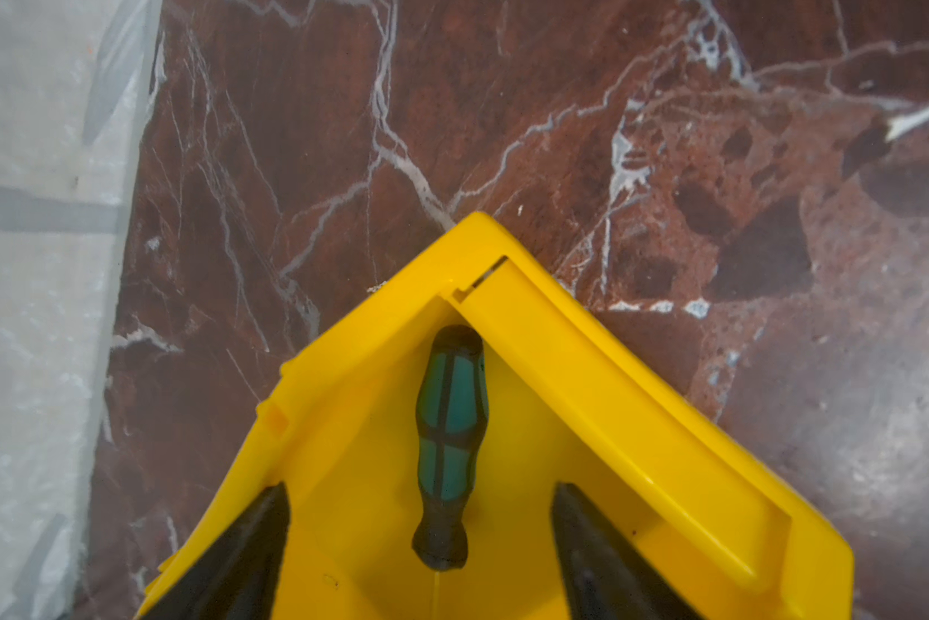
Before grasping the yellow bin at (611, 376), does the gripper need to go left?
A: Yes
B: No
B
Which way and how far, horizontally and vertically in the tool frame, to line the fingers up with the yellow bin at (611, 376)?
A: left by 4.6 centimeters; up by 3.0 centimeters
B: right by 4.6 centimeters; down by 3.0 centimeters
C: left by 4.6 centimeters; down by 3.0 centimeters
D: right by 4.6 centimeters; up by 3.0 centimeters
D
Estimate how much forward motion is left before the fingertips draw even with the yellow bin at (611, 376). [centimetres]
1.0 centimeters
